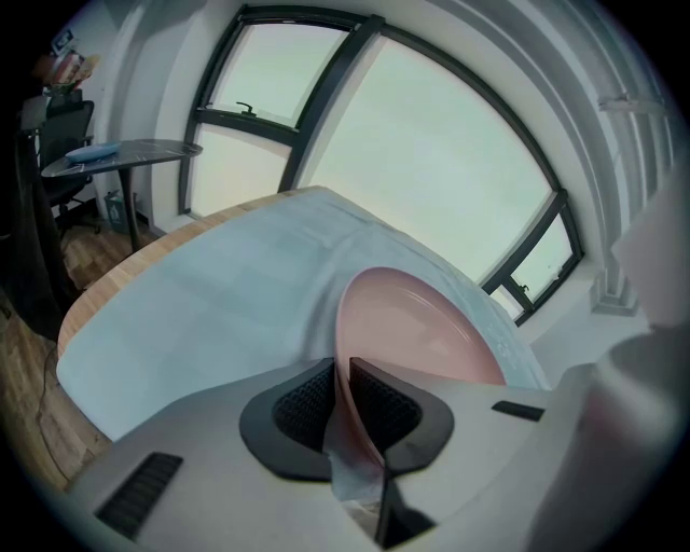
does the plate @ (x=415, y=325) sit further than 0.1 m away from the lens
Write 1 for yes and 0 for no.
Answer:
1
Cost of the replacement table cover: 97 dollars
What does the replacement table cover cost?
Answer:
97 dollars
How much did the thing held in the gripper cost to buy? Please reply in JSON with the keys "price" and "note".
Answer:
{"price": null, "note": "The photo can't show what it cost."}
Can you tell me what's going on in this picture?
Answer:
A gripper is holding the edge of a pink plate over a table with a pale blue cover, in a room with large dark-framed windows.
camera to the point at (x=284, y=240) distance pls
In m, please. Round it.
Answer:
0.20 m from the camera.
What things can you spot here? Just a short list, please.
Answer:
Gripper, pink plate, covered table, windows, small dark table, blue dish, office chair
